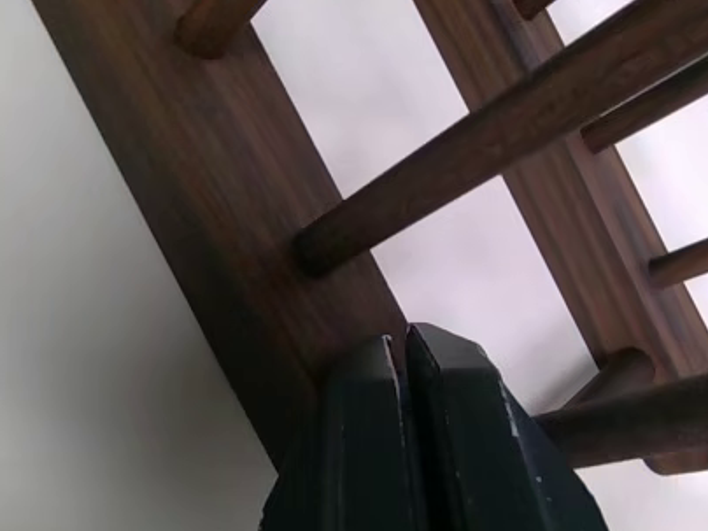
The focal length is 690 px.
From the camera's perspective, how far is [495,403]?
7.3 cm

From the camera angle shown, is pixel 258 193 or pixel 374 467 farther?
pixel 258 193

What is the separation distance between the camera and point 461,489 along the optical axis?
0.063m

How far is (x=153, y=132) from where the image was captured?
11.1 centimetres

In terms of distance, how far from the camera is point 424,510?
0.068 metres

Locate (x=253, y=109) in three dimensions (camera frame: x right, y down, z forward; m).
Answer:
(-0.017, -0.026, 0.116)

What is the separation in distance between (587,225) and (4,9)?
0.136 m

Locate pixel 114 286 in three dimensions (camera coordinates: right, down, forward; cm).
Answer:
(-4.1, 0.4, 11.6)

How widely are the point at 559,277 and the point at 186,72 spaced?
0.373ft

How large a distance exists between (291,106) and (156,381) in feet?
0.172

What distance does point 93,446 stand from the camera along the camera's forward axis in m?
0.106

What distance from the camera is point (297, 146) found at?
4.65 inches

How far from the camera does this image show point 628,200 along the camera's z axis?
18.4cm

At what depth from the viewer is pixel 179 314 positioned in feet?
0.392

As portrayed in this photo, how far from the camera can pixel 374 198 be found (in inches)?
3.80

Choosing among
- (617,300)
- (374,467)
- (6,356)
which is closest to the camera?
(374,467)

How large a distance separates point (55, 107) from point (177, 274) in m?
0.040

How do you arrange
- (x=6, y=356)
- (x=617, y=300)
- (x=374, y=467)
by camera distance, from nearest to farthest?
(x=374, y=467) < (x=6, y=356) < (x=617, y=300)

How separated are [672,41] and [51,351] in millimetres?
96

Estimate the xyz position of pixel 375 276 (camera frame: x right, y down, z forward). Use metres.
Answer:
(0.004, 0.002, 0.116)

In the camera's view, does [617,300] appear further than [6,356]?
Yes

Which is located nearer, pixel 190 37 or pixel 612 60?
pixel 612 60

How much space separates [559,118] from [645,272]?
0.113 metres
